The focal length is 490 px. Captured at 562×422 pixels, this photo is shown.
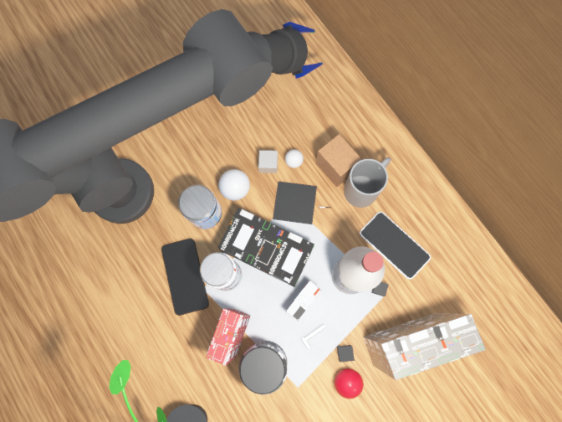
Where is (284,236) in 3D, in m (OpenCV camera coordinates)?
(0.007, 0.051, 0.979)

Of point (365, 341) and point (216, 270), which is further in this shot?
point (365, 341)

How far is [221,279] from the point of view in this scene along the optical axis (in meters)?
0.89

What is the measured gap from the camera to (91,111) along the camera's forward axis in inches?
28.98

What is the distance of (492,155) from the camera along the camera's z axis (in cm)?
193.1

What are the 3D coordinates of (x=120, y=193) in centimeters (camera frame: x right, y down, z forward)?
(-30.8, -3.3, 92.3)

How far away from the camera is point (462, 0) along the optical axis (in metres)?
2.07

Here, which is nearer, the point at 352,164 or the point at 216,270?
the point at 216,270

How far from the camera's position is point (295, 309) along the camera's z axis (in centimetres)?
94.9

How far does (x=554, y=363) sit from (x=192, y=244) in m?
0.77

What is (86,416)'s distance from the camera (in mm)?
982

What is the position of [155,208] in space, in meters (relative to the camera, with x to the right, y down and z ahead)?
(-0.280, -0.005, 1.068)

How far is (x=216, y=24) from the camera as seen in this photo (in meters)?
0.79

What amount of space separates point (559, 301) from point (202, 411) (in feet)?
4.79

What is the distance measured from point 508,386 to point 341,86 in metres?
0.71

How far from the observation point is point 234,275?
908 millimetres

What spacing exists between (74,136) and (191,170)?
1.230 ft

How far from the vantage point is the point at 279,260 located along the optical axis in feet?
3.18

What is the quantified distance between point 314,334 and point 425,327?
0.26 metres

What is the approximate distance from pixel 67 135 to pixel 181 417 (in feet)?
1.82
